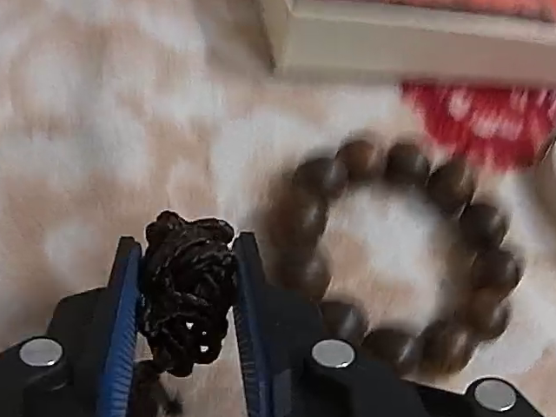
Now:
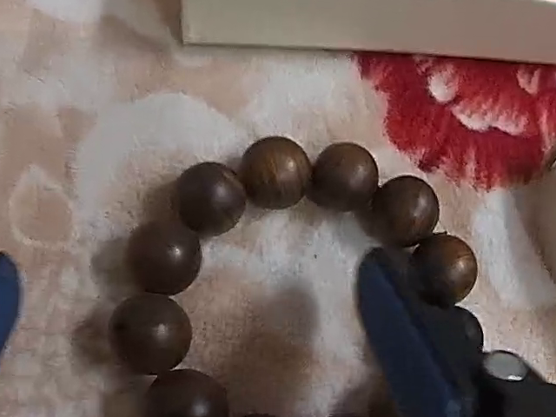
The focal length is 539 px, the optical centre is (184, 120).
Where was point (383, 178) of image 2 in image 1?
[434, 165]
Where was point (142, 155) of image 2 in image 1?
[261, 153]
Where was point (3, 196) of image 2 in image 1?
[161, 185]
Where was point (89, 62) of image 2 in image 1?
[205, 86]
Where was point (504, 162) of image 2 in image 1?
[512, 154]
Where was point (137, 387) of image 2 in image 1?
hidden
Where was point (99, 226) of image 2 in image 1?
[239, 204]
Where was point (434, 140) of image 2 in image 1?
[461, 138]
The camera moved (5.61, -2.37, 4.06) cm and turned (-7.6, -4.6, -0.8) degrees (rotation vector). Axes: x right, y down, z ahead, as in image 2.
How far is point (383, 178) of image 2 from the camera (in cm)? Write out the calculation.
Same point in image 1: (434, 165)
Lens distortion: too large to triangulate
Estimated depth ≈ 15.2 cm
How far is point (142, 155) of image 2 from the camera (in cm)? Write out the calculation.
Same point in image 1: (261, 153)
Lens distortion: small
Without the rotation = (261, 153) rotated by (7.6, 4.6, 0.8) degrees = (306, 83)
Disparity in x = 306 − 142 = 164 px
Pixels from centre = 306 − 184 = 122 px
Depth = (focal length × move right − pixels from centre × move ahead) ÷ disparity = (539 × 5.61 − 122 × 4.06) ÷ 164 = (3023.79 − 495.32) ÷ 164 = 2528.47 ÷ 164 = 15.4 cm
